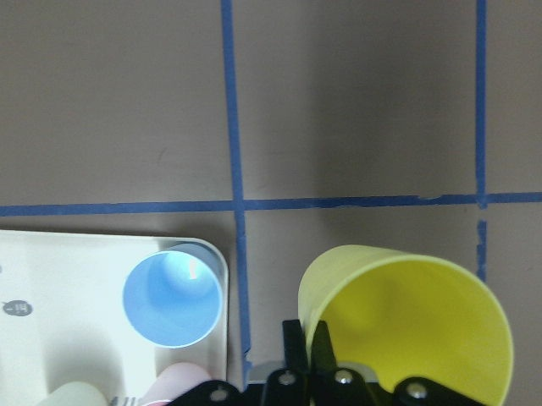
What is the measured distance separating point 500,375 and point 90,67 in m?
0.384

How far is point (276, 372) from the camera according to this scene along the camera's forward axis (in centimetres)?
11.6

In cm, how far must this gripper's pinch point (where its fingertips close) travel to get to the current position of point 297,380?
4.8

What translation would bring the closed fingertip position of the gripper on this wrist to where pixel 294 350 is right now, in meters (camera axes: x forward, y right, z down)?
(-0.027, -0.005, -0.008)

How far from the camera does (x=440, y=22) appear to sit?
1.210ft

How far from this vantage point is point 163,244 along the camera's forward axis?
37.7 centimetres

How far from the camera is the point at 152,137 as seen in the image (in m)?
0.370

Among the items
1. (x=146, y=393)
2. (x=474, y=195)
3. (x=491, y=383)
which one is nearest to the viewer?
(x=491, y=383)

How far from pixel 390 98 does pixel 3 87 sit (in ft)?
1.186

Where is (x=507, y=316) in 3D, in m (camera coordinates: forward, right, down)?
(0.401, 0.240, 0.115)

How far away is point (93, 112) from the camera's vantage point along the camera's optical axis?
366mm

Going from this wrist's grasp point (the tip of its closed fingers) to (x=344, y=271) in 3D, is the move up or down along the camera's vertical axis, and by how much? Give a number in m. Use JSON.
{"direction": "up", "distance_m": 0.032}

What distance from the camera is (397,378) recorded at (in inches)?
7.22

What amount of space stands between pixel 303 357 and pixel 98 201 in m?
0.307

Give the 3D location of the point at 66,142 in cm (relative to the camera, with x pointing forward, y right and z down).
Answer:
(36.8, -19.4, -5.8)

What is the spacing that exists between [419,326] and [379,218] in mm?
206

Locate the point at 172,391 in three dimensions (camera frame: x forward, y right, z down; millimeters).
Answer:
(328, -85, 156)

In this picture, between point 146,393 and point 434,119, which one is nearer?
point 146,393

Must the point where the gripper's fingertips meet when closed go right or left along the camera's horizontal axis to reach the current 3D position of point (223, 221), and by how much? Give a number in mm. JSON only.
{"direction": "left", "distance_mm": 60}

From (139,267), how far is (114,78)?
179mm

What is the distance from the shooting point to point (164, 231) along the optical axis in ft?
1.245

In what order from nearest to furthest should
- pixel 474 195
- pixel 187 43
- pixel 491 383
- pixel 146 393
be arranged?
1. pixel 491 383
2. pixel 146 393
3. pixel 187 43
4. pixel 474 195

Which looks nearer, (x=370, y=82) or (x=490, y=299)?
(x=490, y=299)

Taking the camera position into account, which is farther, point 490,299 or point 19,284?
point 19,284

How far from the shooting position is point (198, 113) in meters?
0.370

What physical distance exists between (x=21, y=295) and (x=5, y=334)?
4.3cm

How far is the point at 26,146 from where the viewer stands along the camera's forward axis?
0.368 m
